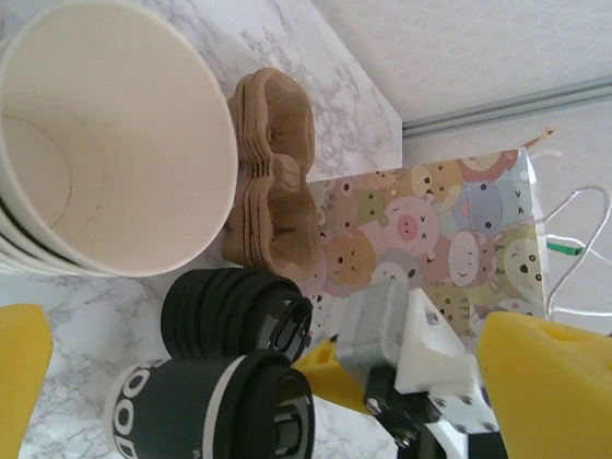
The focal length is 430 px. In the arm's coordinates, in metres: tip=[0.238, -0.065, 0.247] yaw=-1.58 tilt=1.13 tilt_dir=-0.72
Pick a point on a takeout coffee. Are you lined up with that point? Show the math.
Takeout coffee: pixel (186, 412)
Going straight down, the gripper lands: left of the image
Error right in the image ≈ 0.102 m
Error up in the image ≈ -0.053 m
Image right, in the arm's axes = (cos(yaw), sin(yaw)) = (cos(-1.58), sin(-1.58)) = (-0.009, -1.000)
Image up, in the arm's axes = (-sin(yaw), cos(yaw)) = (1.000, -0.009)
Move = error right × image right + error up × image up = 0.102 × (-0.009, -1.000) + (-0.053) × (1.000, -0.009) = (-0.054, -0.102) m
Target = tip + move = (0.238, -0.065) + (-0.054, -0.102) = (0.184, -0.167) m
Length of the move = √((-0.054)² + (-0.102)²) = 0.115 m
Lined up (within 0.02 m)? 0.115 ≥ 0.02, so no
